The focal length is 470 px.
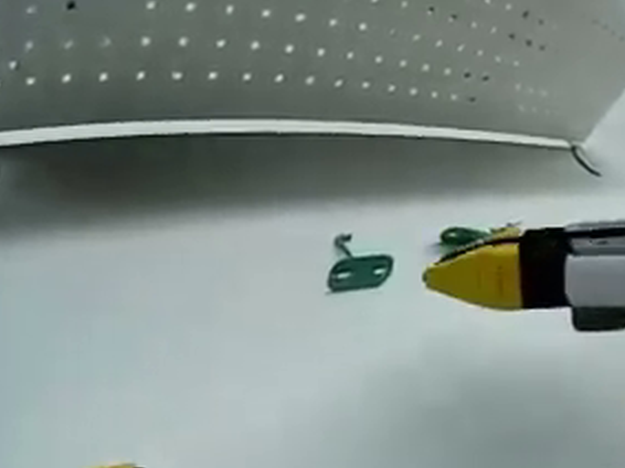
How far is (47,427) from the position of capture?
0.587 ft

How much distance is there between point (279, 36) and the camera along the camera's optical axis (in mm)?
306

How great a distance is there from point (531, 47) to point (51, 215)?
1.408 feet

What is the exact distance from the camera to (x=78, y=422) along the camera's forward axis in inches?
7.32

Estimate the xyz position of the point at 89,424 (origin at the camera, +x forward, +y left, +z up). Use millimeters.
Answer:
(187, 107, -86)

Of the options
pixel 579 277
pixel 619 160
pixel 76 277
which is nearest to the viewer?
pixel 579 277

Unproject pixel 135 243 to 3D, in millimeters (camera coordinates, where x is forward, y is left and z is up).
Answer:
(263, 105, -5)

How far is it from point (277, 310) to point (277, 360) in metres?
0.03

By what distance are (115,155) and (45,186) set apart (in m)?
0.06

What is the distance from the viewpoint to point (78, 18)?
238mm

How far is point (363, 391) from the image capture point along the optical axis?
24.2 centimetres

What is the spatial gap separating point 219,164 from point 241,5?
113 mm

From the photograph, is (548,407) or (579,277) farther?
(548,407)

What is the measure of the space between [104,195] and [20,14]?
130 mm

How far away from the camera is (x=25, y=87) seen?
25.5 centimetres

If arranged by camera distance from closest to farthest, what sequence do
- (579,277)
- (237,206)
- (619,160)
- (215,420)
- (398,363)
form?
(579,277) → (215,420) → (398,363) → (237,206) → (619,160)

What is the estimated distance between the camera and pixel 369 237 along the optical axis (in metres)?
0.32

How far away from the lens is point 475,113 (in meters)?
0.45

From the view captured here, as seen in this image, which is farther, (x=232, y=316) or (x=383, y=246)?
(x=383, y=246)

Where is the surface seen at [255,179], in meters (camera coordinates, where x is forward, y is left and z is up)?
(0.329, 0.041, 0.038)

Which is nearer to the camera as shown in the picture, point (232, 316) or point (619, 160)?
point (232, 316)

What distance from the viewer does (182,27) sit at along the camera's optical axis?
0.898 ft

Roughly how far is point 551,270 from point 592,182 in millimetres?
448
